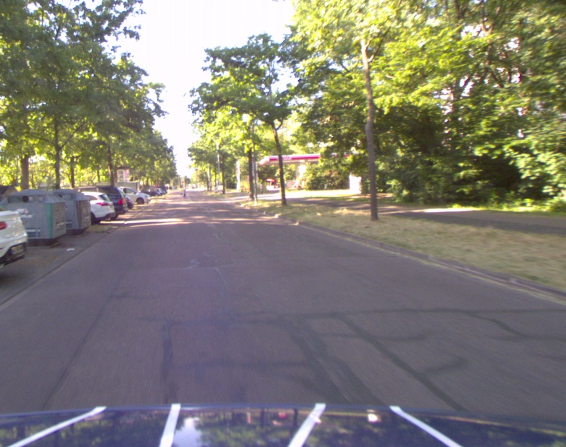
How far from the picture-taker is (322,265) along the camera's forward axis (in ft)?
27.4

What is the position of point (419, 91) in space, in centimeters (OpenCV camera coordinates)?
(592, -618, 2154)

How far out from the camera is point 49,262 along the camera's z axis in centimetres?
916

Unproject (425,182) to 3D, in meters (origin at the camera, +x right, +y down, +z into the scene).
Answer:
(6.31, -2.01, 22.58)

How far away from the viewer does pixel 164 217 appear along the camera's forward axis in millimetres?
21964

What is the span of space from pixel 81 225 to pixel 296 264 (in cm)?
825

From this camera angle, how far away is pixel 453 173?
2136 cm

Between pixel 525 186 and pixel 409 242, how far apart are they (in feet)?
46.3

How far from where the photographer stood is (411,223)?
554 inches

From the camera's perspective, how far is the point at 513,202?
66.5 ft

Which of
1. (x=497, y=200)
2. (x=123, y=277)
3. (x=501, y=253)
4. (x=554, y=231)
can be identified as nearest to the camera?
(x=123, y=277)

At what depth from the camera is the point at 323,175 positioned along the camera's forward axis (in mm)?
55181

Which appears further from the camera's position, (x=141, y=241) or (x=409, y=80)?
(x=409, y=80)

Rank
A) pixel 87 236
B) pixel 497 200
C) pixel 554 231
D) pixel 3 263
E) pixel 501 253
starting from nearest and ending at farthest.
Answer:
1. pixel 3 263
2. pixel 501 253
3. pixel 554 231
4. pixel 87 236
5. pixel 497 200

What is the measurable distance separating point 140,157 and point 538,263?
5637 centimetres

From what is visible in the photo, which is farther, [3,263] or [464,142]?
[464,142]

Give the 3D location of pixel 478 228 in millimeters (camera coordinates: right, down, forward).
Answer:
(4484, 63, 11968)

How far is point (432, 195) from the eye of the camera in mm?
23092

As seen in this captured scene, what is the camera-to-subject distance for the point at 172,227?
16821 millimetres

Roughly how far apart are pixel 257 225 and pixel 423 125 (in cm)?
1022

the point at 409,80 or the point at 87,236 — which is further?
the point at 409,80

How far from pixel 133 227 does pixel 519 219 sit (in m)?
13.4

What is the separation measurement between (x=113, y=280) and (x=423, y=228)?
27.8ft
